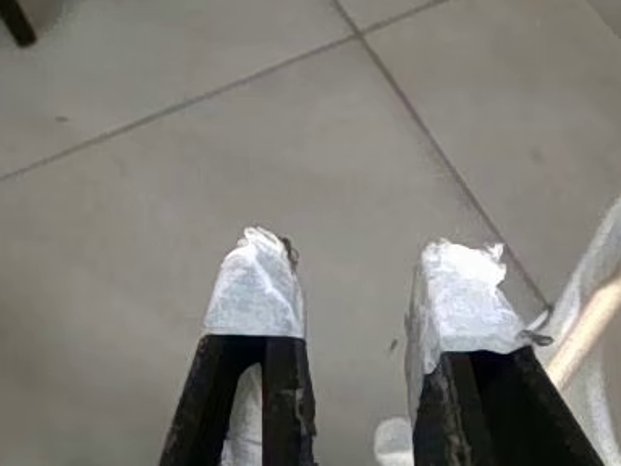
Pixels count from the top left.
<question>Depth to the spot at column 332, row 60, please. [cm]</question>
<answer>123.3 centimetres, roughly.</answer>
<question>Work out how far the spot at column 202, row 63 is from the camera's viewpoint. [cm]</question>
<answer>Around 125.6 centimetres.</answer>
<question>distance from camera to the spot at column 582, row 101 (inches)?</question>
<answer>45.2 inches.</answer>
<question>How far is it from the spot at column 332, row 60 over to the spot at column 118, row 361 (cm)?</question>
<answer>I'd say 44.0 centimetres.</answer>
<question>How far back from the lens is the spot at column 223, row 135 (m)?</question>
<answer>The depth is 1.184 metres.</answer>
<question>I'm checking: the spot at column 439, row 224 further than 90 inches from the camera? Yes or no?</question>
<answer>no</answer>
